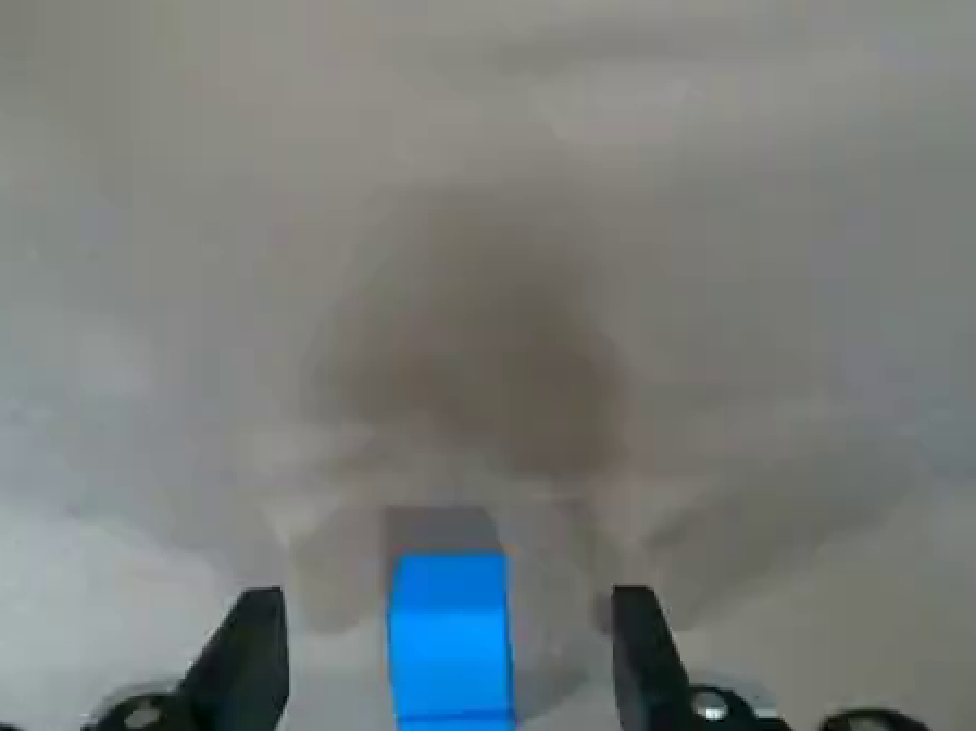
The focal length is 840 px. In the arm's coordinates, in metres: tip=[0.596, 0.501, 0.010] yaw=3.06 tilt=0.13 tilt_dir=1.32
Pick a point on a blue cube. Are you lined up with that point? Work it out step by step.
Blue cube: at (451, 684)
Where the gripper would land: (454, 612)
Error right in the image: about 0.000 m
Error up in the image: about -0.001 m
Image right, in the arm's axes = (cos(yaw), sin(yaw)) = (cos(3.06), sin(3.06)) = (-0.997, 0.082)
Image up, in the arm's axes = (-sin(yaw), cos(yaw)) = (-0.082, -0.997)
Move = error right * image right + error up * image up = 0.000 * (-0.997, 0.082) + (-0.001) * (-0.082, -0.997) = (0.000, 0.001) m
New position = tip + move = (0.596, 0.501) + (0.000, 0.001) = (0.596, 0.502) m
Distance to move = sqrt(0.000^2 + 0.001^2) = 0.001 m
Lined up (within 0.02 m)? 0.001 < 0.02, so yes
